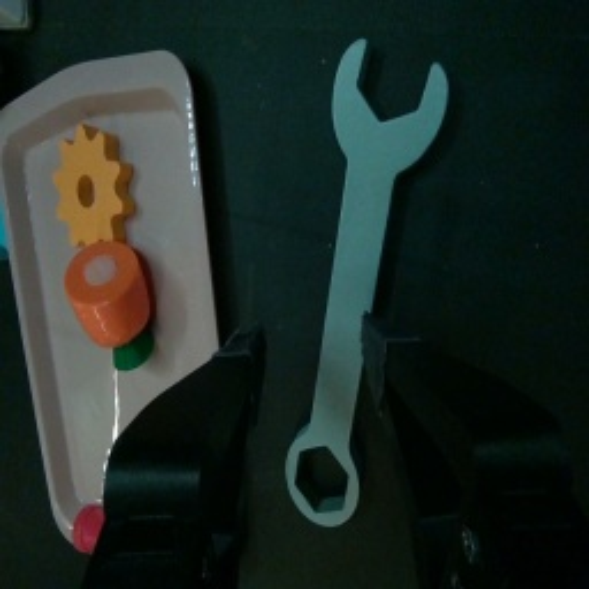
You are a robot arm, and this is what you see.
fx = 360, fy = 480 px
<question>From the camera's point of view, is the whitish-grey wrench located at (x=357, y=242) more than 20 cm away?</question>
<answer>no</answer>
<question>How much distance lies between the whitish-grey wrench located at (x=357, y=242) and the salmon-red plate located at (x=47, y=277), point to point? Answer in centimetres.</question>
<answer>19.4</answer>
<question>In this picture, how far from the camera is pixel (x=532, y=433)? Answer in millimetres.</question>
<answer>72</answer>
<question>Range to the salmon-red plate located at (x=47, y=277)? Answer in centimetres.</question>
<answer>22.0</answer>
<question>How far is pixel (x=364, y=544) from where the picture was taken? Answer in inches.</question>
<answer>6.2</answer>
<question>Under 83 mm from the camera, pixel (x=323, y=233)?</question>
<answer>no</answer>
